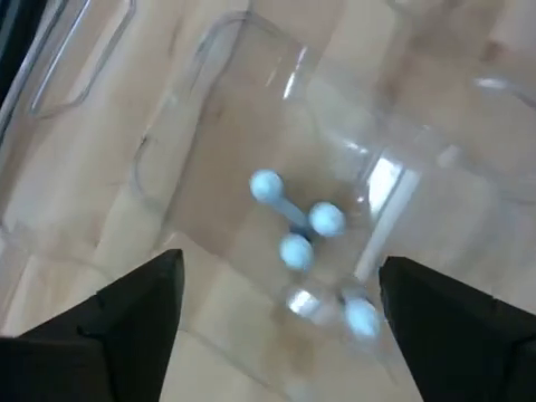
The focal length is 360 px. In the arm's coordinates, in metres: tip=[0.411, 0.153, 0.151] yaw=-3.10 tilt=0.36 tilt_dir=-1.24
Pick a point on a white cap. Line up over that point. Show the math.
White cap: at (296, 247)
Going straight down, the gripper lands at: (290, 237)
Error right in the image ≈ 0.004 m
Error up in the image ≈ -0.005 m
Image right, in the arm's axes = (cos(yaw), sin(yaw)) = (cos(-3.10), sin(-3.10)) = (-0.999, -0.042)
Image up, in the arm's axes = (-sin(yaw), cos(yaw)) = (0.042, -0.999)
Move = error right × image right + error up × image up = 0.004 × (-0.999, -0.042) + (-0.005) × (0.042, -0.999) = (-0.004, 0.005) m
New position = tip + move = (0.411, 0.153) + (-0.004, 0.005) = (0.407, 0.158) m
Length of the move = √((-0.004)² + 0.005²) = 0.006 m
Lined up already (within 0.02 m)? 0.006 < 0.02, so yes
